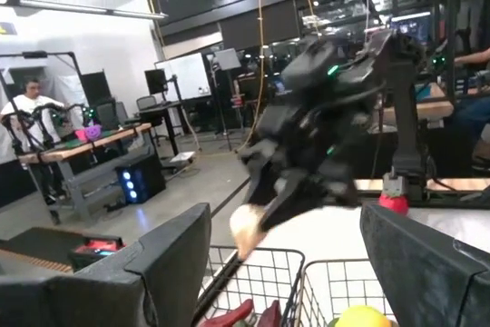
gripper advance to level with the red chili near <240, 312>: 273 mm
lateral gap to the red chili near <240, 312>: left 41 mm
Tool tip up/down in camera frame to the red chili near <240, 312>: down
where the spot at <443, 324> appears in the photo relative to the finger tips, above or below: below
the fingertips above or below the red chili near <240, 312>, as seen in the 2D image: above
